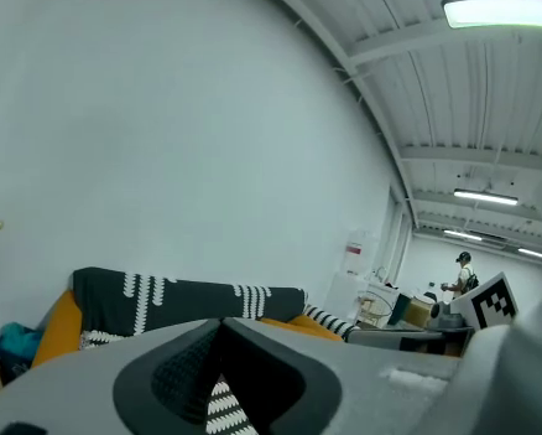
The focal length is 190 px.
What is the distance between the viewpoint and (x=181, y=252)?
2.758 feet

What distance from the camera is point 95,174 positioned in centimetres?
53.6

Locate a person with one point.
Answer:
(463,272)

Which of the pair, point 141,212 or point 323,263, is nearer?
point 141,212

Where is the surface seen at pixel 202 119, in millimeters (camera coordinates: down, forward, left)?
(-504, 849, 326)

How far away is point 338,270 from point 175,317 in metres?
1.84

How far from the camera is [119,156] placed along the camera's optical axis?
1.963 feet

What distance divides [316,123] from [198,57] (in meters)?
1.05

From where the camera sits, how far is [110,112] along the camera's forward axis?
543mm

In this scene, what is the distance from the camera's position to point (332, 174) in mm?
1770

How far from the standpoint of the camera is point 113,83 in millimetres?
526

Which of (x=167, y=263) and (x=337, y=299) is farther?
(x=337, y=299)

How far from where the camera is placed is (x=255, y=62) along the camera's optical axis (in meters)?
1.04

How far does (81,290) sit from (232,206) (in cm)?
83.6

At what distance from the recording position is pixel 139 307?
0.62m

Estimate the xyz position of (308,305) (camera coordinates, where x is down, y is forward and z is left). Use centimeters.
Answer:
(75.1, 156.6, -34.9)

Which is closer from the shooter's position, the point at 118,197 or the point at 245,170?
the point at 118,197

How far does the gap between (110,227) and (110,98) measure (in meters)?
0.57
